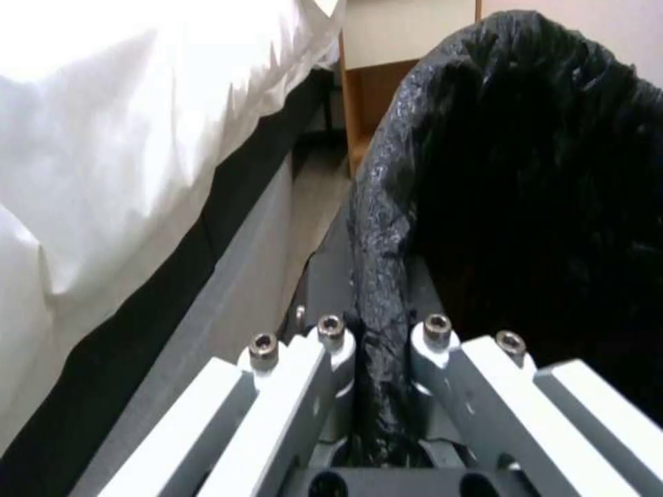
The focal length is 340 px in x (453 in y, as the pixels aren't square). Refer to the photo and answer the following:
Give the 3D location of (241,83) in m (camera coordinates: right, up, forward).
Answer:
(-0.116, 0.157, 0.429)

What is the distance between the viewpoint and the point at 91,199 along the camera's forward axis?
23.3 cm

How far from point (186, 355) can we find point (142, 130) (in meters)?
0.22

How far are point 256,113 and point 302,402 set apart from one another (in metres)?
0.52

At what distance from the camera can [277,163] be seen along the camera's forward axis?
76.7cm

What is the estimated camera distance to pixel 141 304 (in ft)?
1.18

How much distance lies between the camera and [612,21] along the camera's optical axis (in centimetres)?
108.7

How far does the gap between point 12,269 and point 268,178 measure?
1.793 ft

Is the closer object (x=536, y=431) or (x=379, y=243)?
(x=536, y=431)

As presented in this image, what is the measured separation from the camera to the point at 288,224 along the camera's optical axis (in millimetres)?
849

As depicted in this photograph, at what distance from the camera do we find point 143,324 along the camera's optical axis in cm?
36.3

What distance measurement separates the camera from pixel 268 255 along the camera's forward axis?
658 millimetres

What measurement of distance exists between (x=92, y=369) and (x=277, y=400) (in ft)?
1.03

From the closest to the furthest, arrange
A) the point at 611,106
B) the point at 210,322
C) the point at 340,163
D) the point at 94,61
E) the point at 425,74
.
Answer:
the point at 425,74 < the point at 611,106 < the point at 94,61 < the point at 210,322 < the point at 340,163

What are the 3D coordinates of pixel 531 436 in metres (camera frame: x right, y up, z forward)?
(0.036, -0.026, 0.060)

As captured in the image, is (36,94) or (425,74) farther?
(36,94)

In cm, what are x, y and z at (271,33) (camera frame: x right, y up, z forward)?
(-9.9, 26.3, 55.0)

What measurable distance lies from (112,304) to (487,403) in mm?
327

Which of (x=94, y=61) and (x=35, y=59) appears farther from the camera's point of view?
(x=94, y=61)

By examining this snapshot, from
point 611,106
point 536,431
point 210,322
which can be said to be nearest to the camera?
point 536,431

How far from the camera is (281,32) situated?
23.53 inches

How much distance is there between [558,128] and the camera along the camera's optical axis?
0.530 ft

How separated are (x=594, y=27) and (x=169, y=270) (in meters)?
1.39
